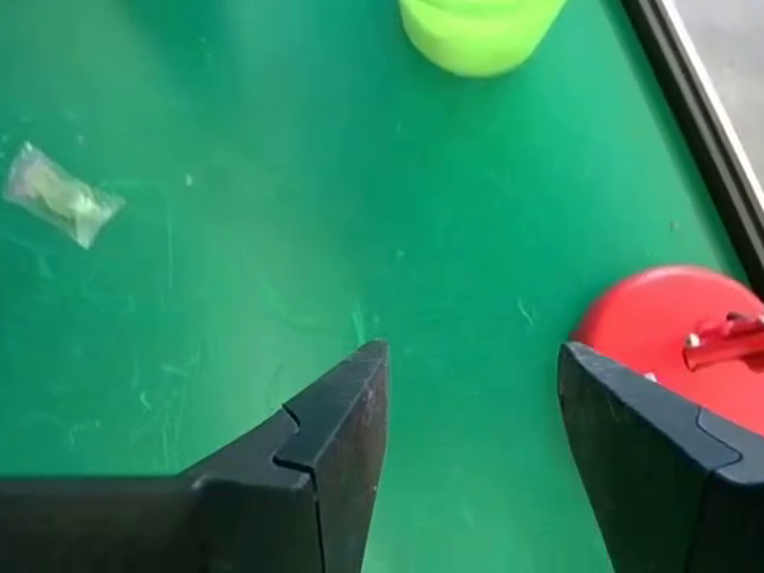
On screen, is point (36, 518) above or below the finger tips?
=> Below.
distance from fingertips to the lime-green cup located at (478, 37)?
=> 28 cm.
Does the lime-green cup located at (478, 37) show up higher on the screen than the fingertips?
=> Yes.
